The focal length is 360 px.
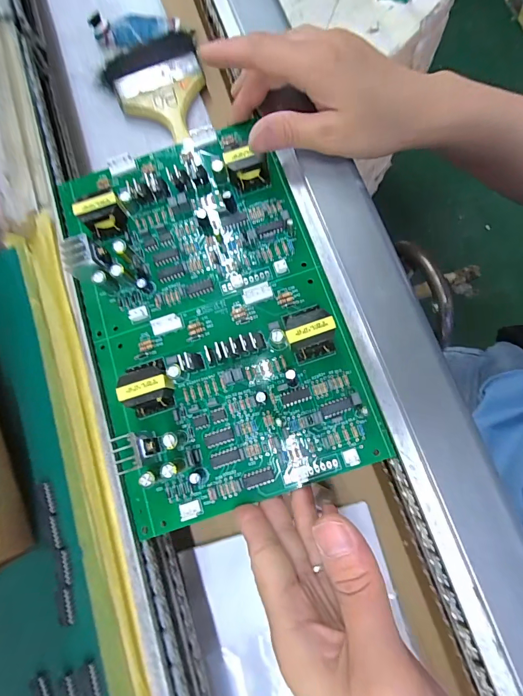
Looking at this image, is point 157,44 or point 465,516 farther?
point 157,44

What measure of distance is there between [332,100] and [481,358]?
334 mm

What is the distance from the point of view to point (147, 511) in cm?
22.2

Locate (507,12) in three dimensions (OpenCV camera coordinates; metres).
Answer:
(0.859, -1.173, 1.247)

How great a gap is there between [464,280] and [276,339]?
0.231m

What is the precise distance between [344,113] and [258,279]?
0.112 m

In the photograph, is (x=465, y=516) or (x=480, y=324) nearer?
(x=465, y=516)

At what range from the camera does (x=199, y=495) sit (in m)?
0.221

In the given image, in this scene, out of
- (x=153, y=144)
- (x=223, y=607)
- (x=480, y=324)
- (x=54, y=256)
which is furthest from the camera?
(x=480, y=324)

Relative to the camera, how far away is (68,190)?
274 mm

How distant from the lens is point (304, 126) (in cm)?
22.3

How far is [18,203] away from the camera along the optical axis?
0.856 feet

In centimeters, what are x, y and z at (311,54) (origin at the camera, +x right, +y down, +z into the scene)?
(2.9, -17.0, 20.7)

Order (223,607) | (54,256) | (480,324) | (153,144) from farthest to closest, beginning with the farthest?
(480,324) → (153,144) → (223,607) → (54,256)

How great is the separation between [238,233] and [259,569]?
0.677 ft

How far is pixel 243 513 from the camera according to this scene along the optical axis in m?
0.205

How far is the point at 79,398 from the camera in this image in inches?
9.01

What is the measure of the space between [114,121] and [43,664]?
1.545ft

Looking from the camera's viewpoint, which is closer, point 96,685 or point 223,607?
point 96,685

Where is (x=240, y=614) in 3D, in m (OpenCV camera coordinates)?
(-0.017, 0.216, 0.289)

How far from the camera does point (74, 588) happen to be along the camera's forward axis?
20.2 cm

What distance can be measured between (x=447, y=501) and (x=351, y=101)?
0.782 feet

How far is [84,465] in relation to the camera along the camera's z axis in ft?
0.710
